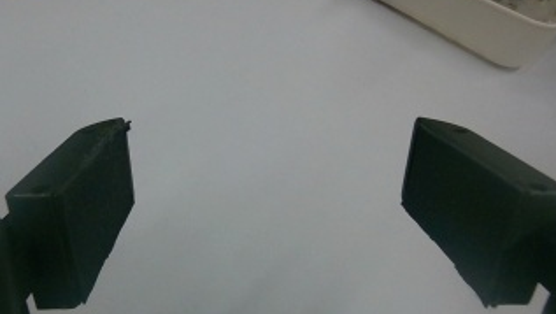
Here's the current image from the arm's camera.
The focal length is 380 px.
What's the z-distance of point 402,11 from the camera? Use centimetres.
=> 39.1 centimetres.
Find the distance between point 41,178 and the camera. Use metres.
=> 0.070 metres.
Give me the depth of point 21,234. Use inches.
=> 2.6 inches.
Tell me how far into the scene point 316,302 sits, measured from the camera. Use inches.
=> 7.6 inches.
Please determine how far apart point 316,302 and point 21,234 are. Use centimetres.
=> 15.5 centimetres.
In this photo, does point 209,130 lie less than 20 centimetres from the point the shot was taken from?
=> No.
